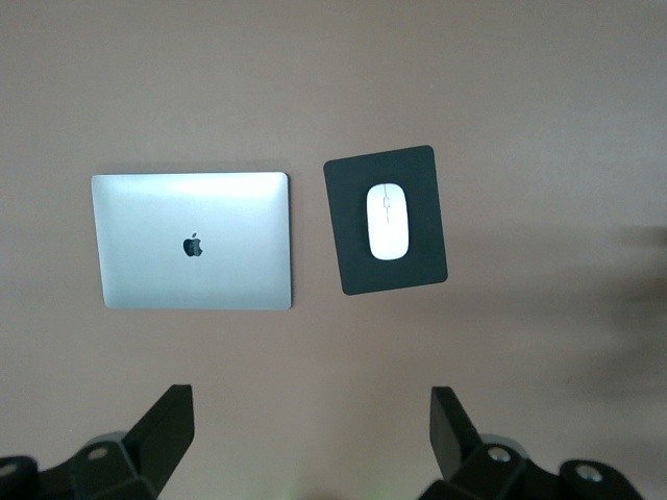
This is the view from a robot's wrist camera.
**what depth is the spot at (619, 231) at
Give it in centimeters.**
60 cm

**How far do you reckon the spot at (619, 231) is from the spot at (199, 358), in centimeters?**
69 cm

**So how far is the spot at (394, 241) from the spot at (241, 178), in centimeters?**
25 cm

**Guess how far the spot at (199, 152) is from the lens. Give it in centimeters.**
61 cm

**Let me know the depth of the spot at (199, 358). Give it in centimeters.**
66 cm

**How far apart, point to point, are the spot at (396, 152) and the spot at (249, 177), in centimeters?**
22 cm

